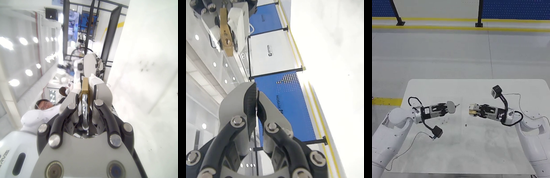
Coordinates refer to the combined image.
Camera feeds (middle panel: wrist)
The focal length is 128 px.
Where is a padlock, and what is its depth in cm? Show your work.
Pixel: (225, 37)
Edge pixels: (221, 8), (229, 56)
Span in the image = sqrt((229 - 221)^2 + (56 - 8)^2) = 49 px
True span ≈ 5.3 cm
Depth = focal length * true span / span in the image = 128 * 5.3 / 49 = 13.8 cm
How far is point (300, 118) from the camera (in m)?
2.20
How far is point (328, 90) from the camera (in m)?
0.37
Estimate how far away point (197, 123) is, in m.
4.22
